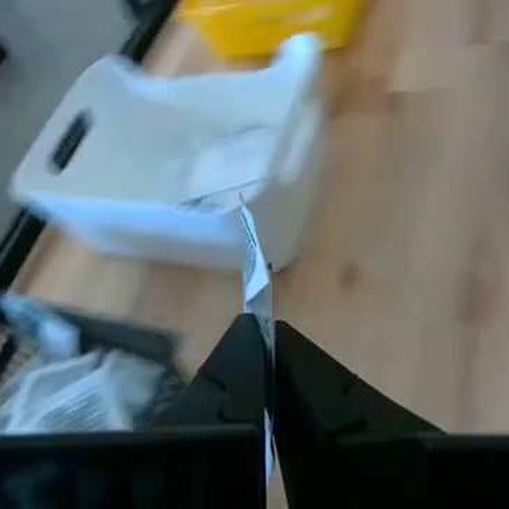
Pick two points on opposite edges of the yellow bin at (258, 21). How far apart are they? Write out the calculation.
Real size: about 13.2 cm
Edges: (200, 28), (352, 28)
Size in pixels = 352 - 200 = 152 px
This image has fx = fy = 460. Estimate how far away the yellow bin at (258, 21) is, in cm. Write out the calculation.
Depth = focal length * real size / size in pixels = 460 * 13.2 / 152 = 39.9 cm
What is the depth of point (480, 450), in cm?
3.6
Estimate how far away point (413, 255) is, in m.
0.26
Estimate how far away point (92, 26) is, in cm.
273.6
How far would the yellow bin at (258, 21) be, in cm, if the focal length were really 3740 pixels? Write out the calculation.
Depth = focal length * real size / size in pixels = 3740 * 13.2 / 152 = 324.8 cm
